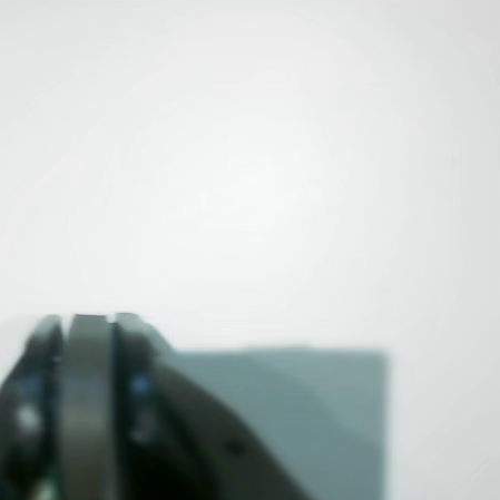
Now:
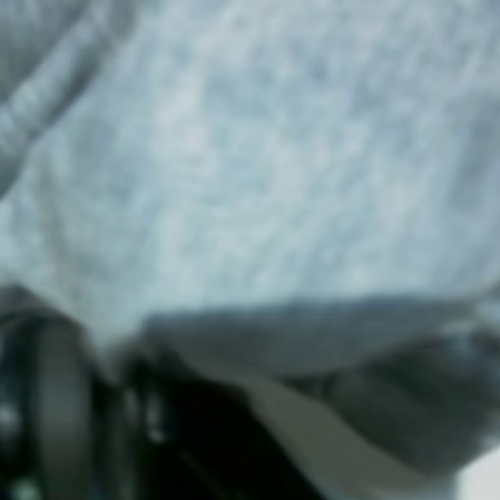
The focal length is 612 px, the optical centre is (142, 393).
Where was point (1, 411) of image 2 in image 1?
on the gripper
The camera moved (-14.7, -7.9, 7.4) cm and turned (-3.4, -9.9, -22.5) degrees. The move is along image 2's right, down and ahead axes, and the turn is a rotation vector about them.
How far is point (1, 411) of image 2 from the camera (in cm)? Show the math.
In image 1: it moves with the camera, so can't triangulate
Depth ≈ 8.9 cm
